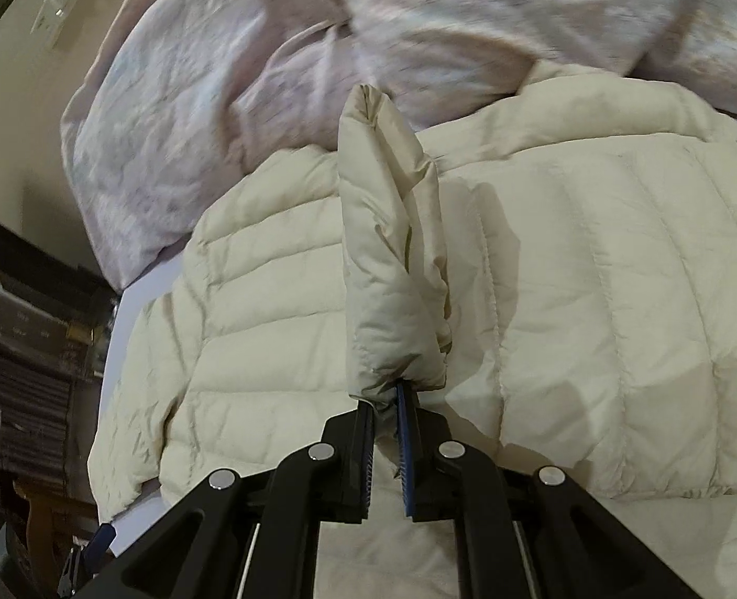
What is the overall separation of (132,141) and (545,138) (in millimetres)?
384

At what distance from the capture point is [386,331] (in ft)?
0.36

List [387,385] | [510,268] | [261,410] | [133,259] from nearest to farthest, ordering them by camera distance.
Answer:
[387,385]
[510,268]
[261,410]
[133,259]

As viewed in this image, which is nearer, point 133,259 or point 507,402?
point 507,402

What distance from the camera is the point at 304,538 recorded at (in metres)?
0.05

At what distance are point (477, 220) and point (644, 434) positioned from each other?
0.13 m

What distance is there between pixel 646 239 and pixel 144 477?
16.07 inches

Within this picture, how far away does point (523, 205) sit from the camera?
0.15 meters

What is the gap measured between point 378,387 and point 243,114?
0.790 feet

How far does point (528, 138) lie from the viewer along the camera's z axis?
0.15m

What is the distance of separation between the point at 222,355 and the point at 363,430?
0.541ft

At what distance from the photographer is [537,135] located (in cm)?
15.1

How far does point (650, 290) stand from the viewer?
0.340 feet

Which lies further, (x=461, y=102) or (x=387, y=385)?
(x=461, y=102)

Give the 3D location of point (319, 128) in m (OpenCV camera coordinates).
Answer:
(-0.041, -0.136, 0.228)

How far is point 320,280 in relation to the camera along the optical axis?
0.622ft

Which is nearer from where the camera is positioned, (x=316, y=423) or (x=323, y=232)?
(x=316, y=423)

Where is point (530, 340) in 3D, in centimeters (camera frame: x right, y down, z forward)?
(7.0, 1.8, 12.6)

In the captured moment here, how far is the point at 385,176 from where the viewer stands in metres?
0.11

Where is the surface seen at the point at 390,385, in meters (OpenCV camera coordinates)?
(0.008, 0.031, 0.111)

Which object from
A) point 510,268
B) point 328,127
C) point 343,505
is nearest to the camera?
point 343,505

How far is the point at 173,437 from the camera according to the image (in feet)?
0.70

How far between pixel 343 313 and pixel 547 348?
10.5 cm
